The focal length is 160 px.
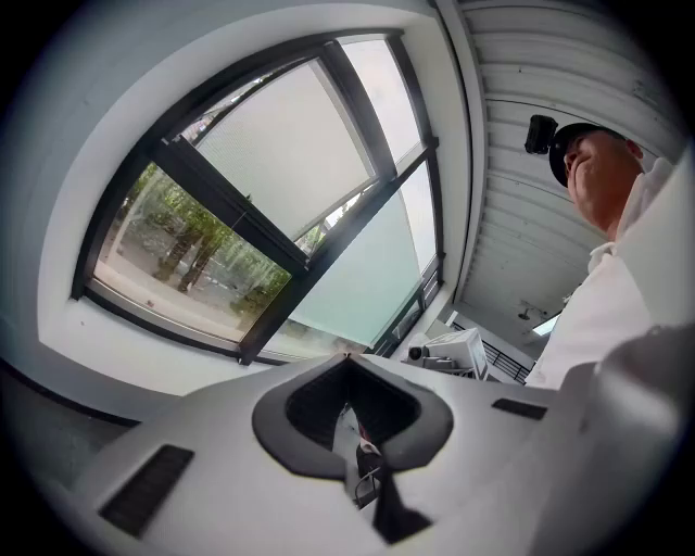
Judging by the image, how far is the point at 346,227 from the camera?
89.9 centimetres

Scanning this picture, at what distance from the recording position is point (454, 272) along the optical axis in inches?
99.35

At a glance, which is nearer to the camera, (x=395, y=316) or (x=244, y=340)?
(x=244, y=340)

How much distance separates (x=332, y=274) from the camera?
1143mm

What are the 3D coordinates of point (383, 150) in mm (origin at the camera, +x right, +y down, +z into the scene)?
(221, -730, 801)

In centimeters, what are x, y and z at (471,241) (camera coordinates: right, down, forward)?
(166.7, -45.9, 183.3)

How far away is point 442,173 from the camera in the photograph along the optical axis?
4.292 feet

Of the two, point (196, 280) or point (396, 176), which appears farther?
point (396, 176)

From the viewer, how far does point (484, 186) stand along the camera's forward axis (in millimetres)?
1215

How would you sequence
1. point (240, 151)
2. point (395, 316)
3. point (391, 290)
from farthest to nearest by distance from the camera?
1. point (395, 316)
2. point (391, 290)
3. point (240, 151)

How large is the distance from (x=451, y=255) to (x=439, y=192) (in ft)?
3.709

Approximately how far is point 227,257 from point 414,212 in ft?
5.216

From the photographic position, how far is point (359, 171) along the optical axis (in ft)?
3.122

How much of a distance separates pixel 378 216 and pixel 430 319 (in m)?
2.448

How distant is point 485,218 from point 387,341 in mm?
2127

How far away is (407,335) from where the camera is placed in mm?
2843

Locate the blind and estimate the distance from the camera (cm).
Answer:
[288,153], 73.3 cm

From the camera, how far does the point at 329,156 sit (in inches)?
32.62
